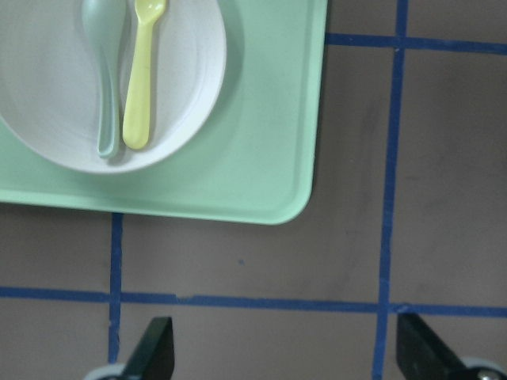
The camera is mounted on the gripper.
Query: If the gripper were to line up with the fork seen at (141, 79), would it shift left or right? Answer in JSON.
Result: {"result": "left"}
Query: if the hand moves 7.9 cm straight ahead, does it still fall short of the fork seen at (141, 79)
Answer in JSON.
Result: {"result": true}
